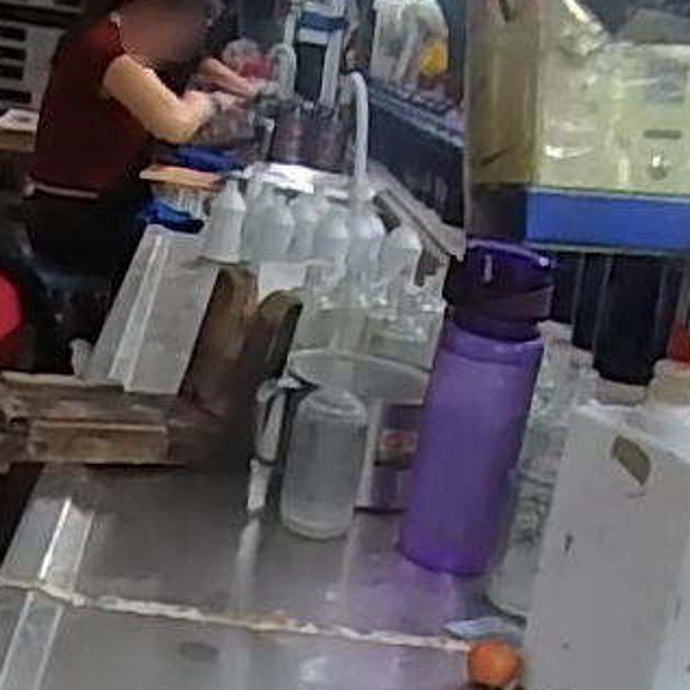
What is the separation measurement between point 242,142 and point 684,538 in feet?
7.56

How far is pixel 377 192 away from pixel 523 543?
208.6 centimetres

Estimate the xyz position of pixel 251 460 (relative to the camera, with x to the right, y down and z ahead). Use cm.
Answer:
(-7.4, 9.1, 99.6)

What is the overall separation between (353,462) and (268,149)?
2.02 metres

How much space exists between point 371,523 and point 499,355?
18.7cm

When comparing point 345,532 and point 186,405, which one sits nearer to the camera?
point 345,532

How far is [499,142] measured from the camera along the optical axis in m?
0.65

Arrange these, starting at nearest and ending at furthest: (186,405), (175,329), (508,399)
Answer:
(508,399), (186,405), (175,329)

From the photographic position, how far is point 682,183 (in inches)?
25.46

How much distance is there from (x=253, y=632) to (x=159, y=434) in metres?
0.26

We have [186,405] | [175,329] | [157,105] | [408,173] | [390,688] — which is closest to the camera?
[390,688]

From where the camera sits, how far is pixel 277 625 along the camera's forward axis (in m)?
0.76

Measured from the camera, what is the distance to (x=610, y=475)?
674 millimetres

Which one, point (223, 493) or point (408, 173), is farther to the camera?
point (408, 173)

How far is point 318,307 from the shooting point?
125.5cm

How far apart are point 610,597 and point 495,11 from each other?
0.31 meters

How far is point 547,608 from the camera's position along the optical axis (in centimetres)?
71.6

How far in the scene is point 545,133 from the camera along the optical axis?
2.064 ft

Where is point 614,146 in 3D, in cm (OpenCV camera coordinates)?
(13.6, -10.0, 62.8)

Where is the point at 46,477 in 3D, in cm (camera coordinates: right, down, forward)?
(-22.0, 9.8, 93.2)

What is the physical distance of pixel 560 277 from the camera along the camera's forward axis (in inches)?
32.56

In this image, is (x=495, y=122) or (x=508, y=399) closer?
(x=495, y=122)

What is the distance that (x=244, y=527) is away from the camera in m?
0.92
